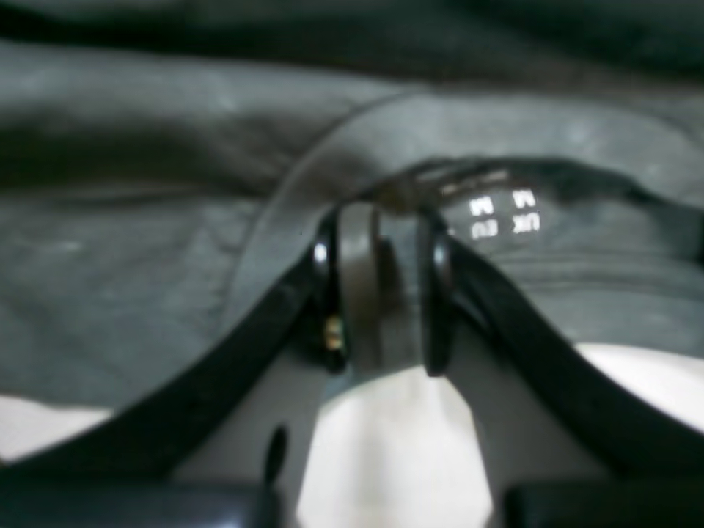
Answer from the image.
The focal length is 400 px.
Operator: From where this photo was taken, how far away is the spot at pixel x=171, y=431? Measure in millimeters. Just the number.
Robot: 54
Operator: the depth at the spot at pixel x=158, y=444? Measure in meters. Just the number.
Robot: 0.052
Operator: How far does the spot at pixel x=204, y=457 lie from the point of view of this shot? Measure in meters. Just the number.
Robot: 0.051
